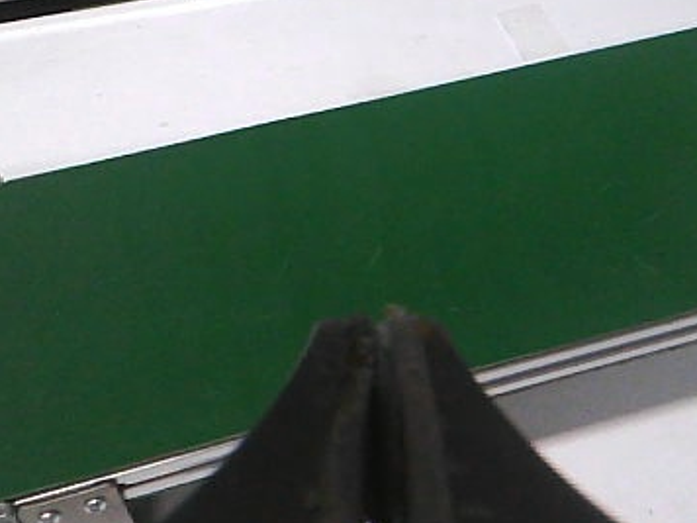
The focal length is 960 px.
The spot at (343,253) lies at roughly 0.390 metres from the camera.
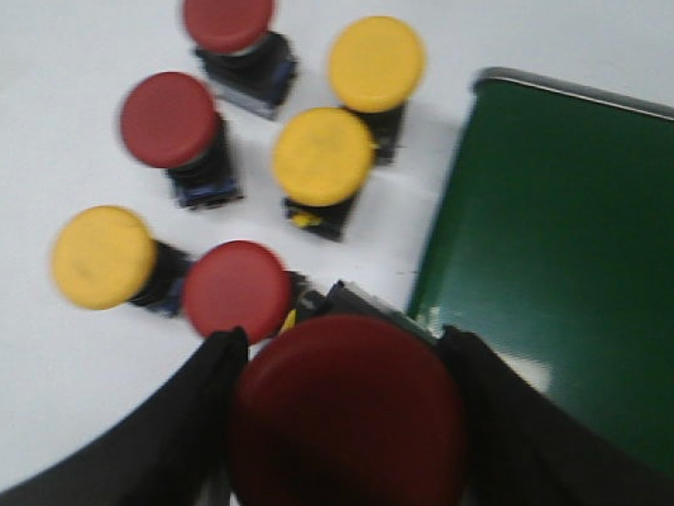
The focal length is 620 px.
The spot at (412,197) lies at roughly 0.298 metres from the camera.
